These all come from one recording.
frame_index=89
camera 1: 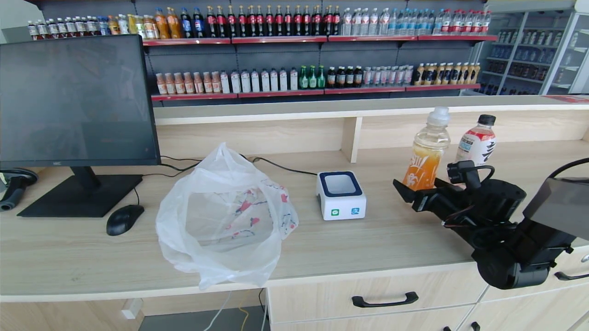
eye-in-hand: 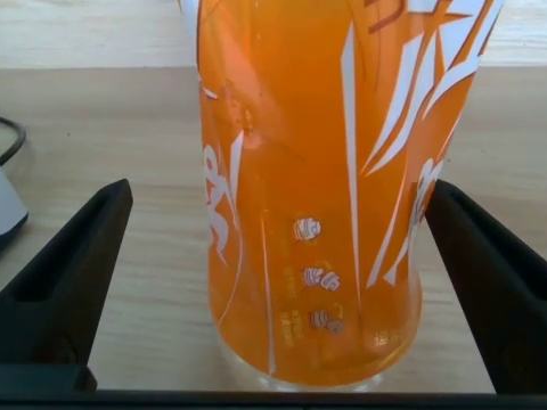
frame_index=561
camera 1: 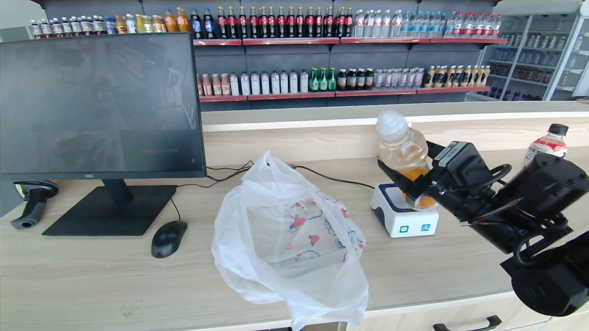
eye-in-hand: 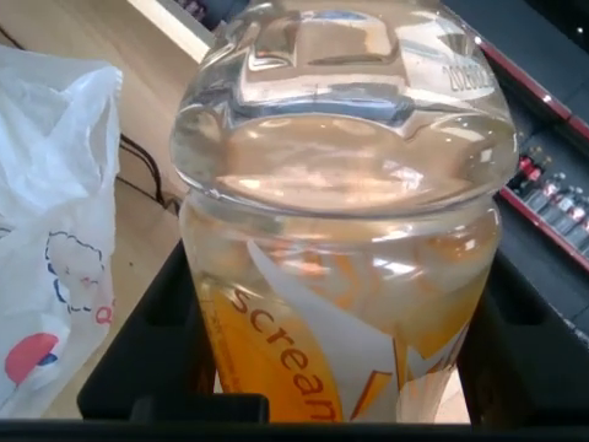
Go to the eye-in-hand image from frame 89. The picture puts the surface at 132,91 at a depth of 36.3 cm.
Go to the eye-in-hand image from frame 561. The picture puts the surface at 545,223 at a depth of 163.9 cm.
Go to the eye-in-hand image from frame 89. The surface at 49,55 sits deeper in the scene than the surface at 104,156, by 18.3 cm.
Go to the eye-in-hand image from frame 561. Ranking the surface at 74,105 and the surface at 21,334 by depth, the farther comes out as the surface at 74,105.
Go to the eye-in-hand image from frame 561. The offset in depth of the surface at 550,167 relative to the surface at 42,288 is 149.9 cm.
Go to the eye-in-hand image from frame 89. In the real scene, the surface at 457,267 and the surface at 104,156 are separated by 23.5 cm, point to point.
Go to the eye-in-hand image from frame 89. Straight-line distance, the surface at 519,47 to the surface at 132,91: 38.5 cm.
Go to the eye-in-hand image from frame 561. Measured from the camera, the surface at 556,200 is 163.9 cm away.
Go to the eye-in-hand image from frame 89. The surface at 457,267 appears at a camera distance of 10.4 cm.
